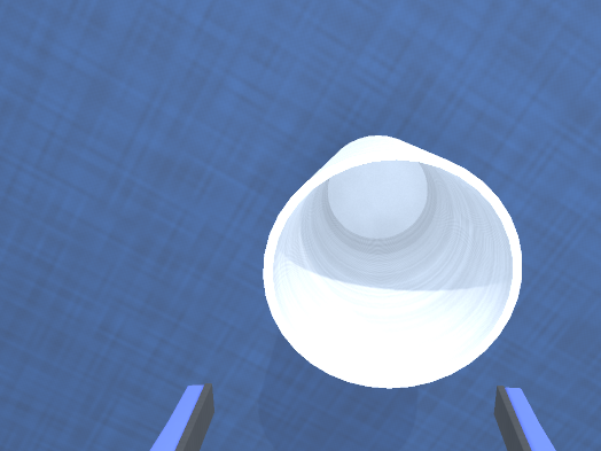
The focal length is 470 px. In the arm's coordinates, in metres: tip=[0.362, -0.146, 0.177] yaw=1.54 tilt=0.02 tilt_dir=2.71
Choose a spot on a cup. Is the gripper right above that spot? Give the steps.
Cup: pixel (391, 265)
Where the gripper would land: (353, 192)
Error right in the picture ≈ 0.019 m
Error up in the picture ≈ -0.028 m
Picture right, in the arm's axes = (cos(yaw), sin(yaw)) = (cos(1.54), sin(1.54)) = (0.031, 1.000)
Picture up, in the arm's axes = (-sin(yaw), cos(yaw)) = (-1.000, 0.031)
Move = error right · picture right + error up · picture up = 0.019 · (0.031, 1.000) + (-0.028) · (-1.000, 0.031) = (0.029, 0.018) m
Target = tip + move = (0.362, -0.146) + (0.029, 0.018) = (0.391, -0.128) m
Length of the move = √(0.029² + 0.018²) = 0.034 m
Lined up (within 0.02 m)? 0.034 ≥ 0.02, so no
